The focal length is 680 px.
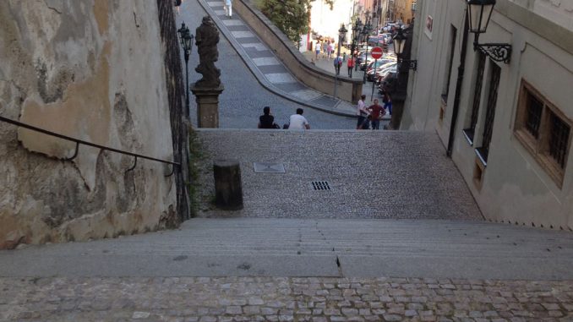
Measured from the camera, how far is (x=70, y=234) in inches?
202

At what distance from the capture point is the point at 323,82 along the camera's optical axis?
25.1 metres

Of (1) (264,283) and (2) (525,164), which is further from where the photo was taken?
(2) (525,164)

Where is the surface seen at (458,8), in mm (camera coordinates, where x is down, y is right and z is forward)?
(-3139, 3548, 13953)

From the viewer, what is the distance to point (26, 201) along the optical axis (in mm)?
4598

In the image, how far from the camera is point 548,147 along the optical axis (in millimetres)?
8477

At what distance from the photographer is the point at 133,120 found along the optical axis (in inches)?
261

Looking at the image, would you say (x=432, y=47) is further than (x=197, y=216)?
Yes

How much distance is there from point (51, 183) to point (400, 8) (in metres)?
72.1

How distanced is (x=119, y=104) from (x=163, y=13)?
3.81m

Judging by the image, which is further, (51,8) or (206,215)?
(206,215)

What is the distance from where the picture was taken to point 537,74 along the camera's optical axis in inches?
345

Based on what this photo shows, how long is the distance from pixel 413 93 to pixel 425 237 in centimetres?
1179

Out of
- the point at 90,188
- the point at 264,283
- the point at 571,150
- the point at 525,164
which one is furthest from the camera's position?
the point at 525,164

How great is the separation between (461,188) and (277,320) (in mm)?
8662

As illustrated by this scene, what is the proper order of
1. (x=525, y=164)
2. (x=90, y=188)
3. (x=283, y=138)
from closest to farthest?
(x=90, y=188) → (x=525, y=164) → (x=283, y=138)

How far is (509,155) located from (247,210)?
4016 millimetres

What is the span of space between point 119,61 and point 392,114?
14970 mm

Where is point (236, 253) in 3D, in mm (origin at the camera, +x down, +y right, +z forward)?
(708, -386, 5195)

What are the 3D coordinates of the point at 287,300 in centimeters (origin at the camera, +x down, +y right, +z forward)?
(88, 1, 429)

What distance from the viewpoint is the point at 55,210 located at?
16.1 feet

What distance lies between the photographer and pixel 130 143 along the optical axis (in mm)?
6551

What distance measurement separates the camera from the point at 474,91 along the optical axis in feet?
40.3
